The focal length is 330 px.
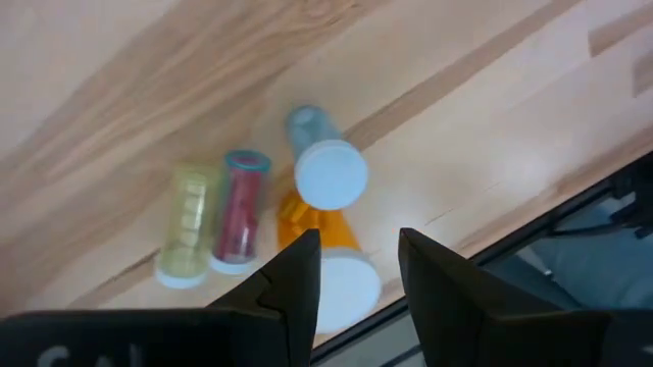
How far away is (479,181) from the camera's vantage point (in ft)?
0.709

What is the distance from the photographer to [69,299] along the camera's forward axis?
19.0 cm

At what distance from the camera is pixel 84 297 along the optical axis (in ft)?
0.628

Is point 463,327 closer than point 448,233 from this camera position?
Yes

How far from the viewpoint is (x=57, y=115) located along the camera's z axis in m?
0.145

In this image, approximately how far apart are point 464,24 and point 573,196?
16.4cm

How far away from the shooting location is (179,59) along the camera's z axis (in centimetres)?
14.5

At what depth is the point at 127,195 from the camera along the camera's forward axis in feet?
0.553

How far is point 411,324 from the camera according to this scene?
0.873 feet

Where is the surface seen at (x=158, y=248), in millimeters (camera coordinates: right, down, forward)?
(-98, 35, 187)

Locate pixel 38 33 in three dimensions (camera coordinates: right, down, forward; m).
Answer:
(-0.116, -0.061, 0.130)

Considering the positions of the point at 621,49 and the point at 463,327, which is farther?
the point at 621,49

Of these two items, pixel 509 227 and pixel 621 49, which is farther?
pixel 509 227

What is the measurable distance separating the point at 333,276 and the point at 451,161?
0.113 metres

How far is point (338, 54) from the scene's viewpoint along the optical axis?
0.159 m

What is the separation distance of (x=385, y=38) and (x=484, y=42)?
0.182 ft

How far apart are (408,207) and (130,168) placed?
6.28 inches
